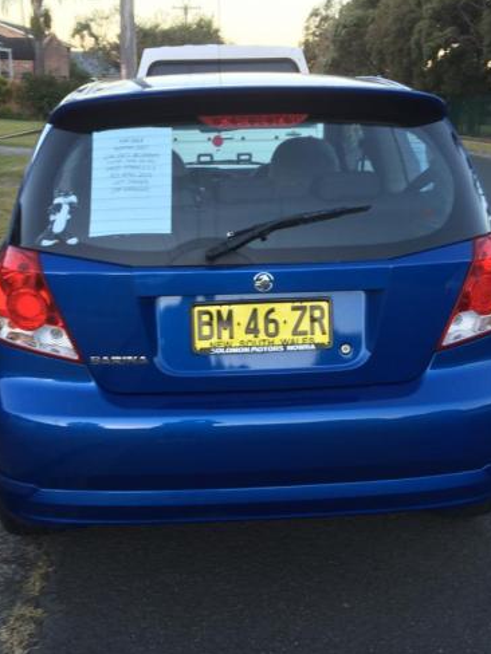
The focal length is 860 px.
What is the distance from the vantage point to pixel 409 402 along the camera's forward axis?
2519 mm

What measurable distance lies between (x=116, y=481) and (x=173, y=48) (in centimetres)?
635

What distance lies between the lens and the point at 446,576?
115 inches

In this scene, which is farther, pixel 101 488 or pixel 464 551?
pixel 464 551

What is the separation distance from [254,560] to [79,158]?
58.4 inches

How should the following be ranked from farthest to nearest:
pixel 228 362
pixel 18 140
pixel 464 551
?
pixel 18 140 > pixel 464 551 > pixel 228 362

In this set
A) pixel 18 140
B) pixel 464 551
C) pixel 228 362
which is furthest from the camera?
pixel 18 140

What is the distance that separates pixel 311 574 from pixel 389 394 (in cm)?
77

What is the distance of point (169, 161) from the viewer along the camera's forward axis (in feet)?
8.40

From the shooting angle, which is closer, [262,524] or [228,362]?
[228,362]

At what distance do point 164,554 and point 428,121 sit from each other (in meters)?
1.73

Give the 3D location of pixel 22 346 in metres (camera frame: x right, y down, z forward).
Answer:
(-0.66, 0.06, 2.53)

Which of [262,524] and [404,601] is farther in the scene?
[262,524]

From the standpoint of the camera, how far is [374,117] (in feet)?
8.82

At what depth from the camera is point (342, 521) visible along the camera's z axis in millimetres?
3295

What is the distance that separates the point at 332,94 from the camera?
8.67ft

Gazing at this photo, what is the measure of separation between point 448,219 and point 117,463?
1231 millimetres

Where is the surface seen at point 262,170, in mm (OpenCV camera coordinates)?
(53, -496, 2745)

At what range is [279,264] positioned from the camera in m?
2.46

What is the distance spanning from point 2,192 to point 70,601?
10297 millimetres

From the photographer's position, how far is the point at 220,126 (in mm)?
2602

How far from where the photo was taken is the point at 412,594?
2.81 meters

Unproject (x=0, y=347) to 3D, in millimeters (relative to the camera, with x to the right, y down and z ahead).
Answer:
(-735, 62, 2575)
